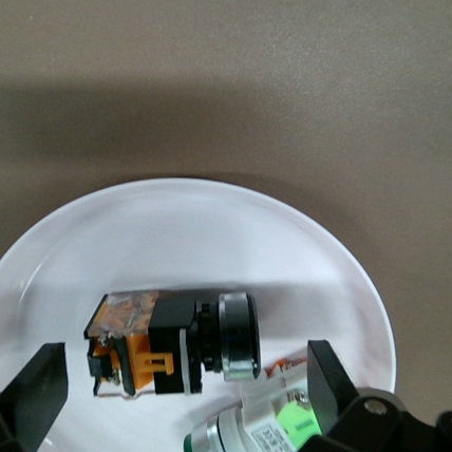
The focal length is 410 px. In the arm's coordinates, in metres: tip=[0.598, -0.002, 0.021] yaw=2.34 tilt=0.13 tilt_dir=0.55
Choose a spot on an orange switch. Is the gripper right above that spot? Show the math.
Orange switch: at (174, 344)
Going straight down, the gripper lands at: (186, 348)
Error right in the picture ≈ -0.004 m
Error up in the picture ≈ 0.007 m
Picture right, in the arm's axes = (cos(yaw), sin(yaw)) = (cos(2.34), sin(2.34)) = (-0.696, 0.718)
Picture up, in the arm's axes = (-sin(yaw), cos(yaw)) = (-0.718, -0.696)
Move = error right · picture right + error up · picture up = -0.004 · (-0.696, 0.718) + 0.007 · (-0.718, -0.696) = (-0.002, -0.008) m
Goal = tip + move = (0.598, -0.002) + (-0.002, -0.008) = (0.596, -0.010) m
Distance to move = √((-0.002)² + (-0.008)²) = 0.008 m
Lined up (within 0.02 m)? 0.008 < 0.02, so yes
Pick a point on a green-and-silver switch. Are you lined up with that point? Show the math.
Green-and-silver switch: at (259, 425)
Going straight down, the gripper lands at: (186, 348)
Error right in the picture ≈ 0.030 m
Error up in the picture ≈ -0.034 m
Picture right, in the arm's axes = (cos(yaw), sin(yaw)) = (cos(2.34), sin(2.34)) = (-0.696, 0.718)
Picture up, in the arm's axes = (-sin(yaw), cos(yaw)) = (-0.718, -0.696)
Move = error right · picture right + error up · picture up = 0.030 · (-0.696, 0.718) + (-0.034) · (-0.718, -0.696) = (0.004, 0.045) m
Goal = tip + move = (0.598, -0.002) + (0.004, 0.045) = (0.602, 0.043) m
Distance to move = √(0.004² + 0.045²) = 0.045 m
Lined up (within 0.02 m)? 0.045 ≥ 0.02, so no
